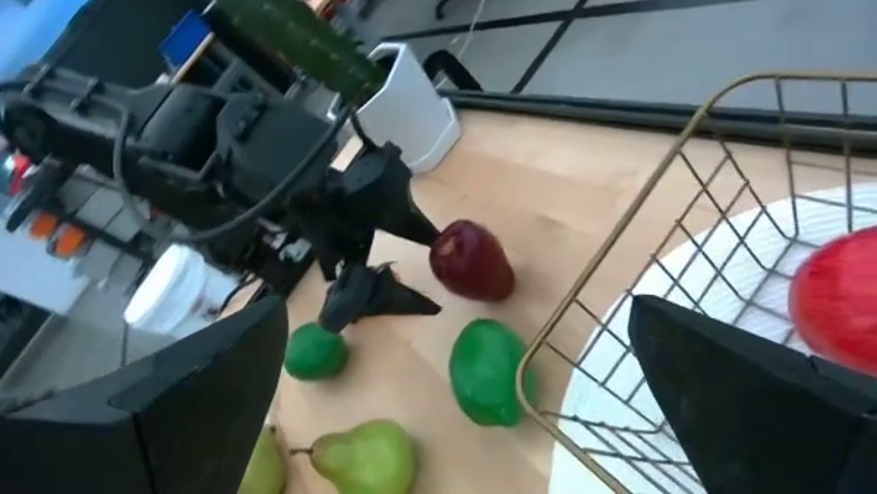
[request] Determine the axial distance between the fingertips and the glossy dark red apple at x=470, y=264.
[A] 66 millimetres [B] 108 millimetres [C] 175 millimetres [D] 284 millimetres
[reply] D
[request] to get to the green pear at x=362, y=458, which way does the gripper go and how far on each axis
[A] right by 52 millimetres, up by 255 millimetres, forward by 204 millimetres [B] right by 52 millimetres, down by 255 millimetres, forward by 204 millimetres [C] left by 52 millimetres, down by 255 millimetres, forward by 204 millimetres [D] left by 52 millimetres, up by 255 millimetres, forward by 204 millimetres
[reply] C
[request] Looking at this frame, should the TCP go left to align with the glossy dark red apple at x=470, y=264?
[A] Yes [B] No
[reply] B
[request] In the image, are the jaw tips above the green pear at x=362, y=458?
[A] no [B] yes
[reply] B
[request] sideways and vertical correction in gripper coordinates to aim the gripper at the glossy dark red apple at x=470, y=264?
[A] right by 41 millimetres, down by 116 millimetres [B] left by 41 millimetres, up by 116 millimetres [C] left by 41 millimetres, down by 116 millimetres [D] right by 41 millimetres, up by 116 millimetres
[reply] A
